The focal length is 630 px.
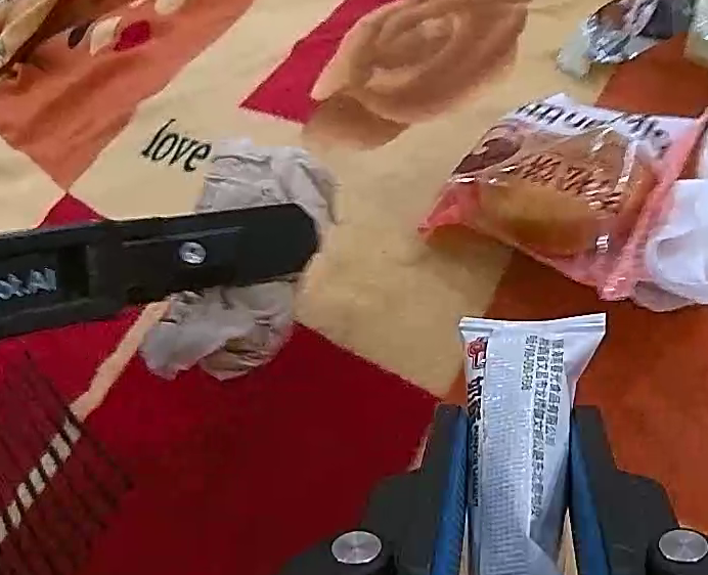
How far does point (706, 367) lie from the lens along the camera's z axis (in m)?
0.156

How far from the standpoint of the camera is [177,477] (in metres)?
0.200

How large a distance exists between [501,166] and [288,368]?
0.314ft

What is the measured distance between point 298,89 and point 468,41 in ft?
0.290

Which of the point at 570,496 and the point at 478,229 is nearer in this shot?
the point at 570,496

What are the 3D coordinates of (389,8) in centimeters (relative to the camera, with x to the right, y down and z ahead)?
(1.4, -15.6, 33.1)

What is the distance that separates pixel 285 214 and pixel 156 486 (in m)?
0.107

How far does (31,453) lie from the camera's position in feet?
0.757

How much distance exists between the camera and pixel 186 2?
430mm

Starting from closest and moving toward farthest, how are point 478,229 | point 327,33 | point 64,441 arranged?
point 478,229, point 64,441, point 327,33

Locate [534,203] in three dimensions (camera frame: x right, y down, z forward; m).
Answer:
(0.053, -0.025, 0.179)

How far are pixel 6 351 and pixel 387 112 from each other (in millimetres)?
214

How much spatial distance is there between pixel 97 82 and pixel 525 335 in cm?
39.3

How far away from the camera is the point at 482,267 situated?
0.674 ft

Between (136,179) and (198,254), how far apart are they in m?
0.200

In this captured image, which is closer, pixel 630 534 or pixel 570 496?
pixel 630 534

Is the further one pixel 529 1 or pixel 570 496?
pixel 529 1

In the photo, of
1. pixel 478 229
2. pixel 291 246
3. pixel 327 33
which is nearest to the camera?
pixel 291 246

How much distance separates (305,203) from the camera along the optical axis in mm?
174

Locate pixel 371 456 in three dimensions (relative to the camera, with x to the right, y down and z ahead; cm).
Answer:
(0.4, 4.9, 18.0)

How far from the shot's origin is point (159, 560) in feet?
0.602

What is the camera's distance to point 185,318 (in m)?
0.161

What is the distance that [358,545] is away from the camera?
0.262 ft
